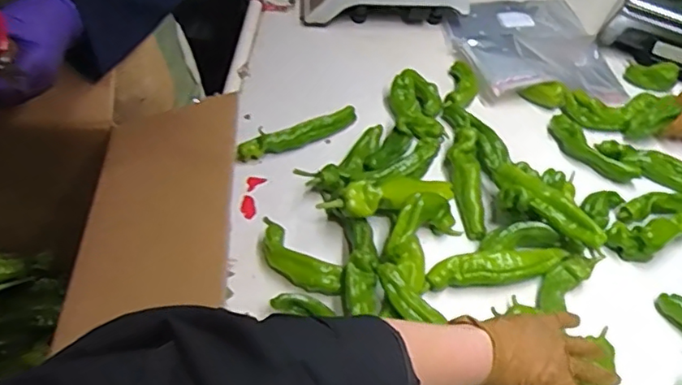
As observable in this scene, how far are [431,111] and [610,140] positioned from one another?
275 millimetres

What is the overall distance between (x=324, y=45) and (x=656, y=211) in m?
0.62

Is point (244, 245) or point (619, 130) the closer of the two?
point (244, 245)

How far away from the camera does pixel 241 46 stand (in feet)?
3.17

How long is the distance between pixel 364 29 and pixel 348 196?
0.48 metres

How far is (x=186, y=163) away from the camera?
0.55 metres

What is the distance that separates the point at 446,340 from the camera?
0.44 m

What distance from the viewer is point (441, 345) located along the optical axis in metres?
0.43

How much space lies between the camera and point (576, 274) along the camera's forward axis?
717 millimetres

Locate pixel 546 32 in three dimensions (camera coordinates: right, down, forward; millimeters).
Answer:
(396, -309, 1093)

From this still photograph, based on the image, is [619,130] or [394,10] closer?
[619,130]

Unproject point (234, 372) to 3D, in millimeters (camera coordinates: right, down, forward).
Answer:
(-53, 89, 287)

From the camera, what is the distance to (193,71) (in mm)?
864

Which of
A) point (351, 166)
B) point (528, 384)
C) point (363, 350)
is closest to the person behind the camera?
point (363, 350)

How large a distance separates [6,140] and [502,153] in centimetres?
63.7

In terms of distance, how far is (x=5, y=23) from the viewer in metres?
0.50

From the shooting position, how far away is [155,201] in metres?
0.54

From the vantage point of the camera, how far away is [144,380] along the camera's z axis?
0.880 ft

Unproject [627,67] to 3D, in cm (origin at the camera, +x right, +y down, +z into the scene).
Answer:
(51.8, -22.7, 102.8)

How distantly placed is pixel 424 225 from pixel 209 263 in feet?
1.11

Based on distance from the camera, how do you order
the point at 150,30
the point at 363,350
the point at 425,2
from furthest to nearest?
the point at 425,2
the point at 150,30
the point at 363,350

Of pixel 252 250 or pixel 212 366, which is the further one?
pixel 252 250

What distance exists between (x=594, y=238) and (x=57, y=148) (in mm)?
642
